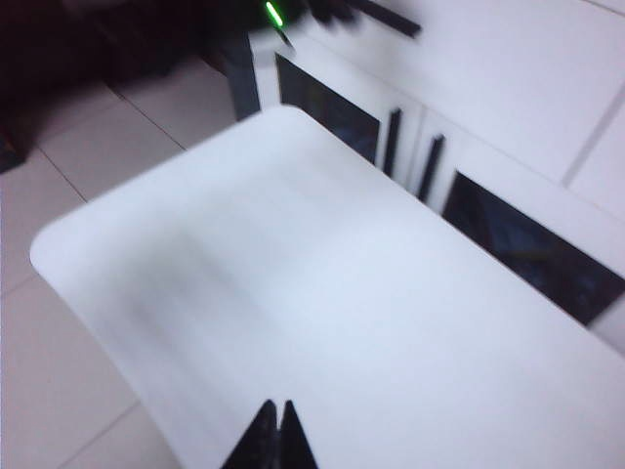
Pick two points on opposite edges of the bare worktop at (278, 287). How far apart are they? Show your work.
Real span ≈ 61.1 cm
Edges: (53, 287), (530, 287)
Apparent span = 530 − 53 = 477 px
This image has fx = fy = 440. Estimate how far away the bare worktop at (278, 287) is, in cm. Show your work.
Depth = focal length × real span ÷ apparent span = 440 × 61.1 ÷ 477 = 56.4 cm
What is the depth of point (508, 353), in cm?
51.8
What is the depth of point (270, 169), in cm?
69.2
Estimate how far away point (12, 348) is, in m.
1.358
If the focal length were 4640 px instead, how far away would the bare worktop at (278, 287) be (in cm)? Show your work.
Depth = focal length × real span ÷ apparent span = 4640 × 61.1 ÷ 477 = 594.3 cm
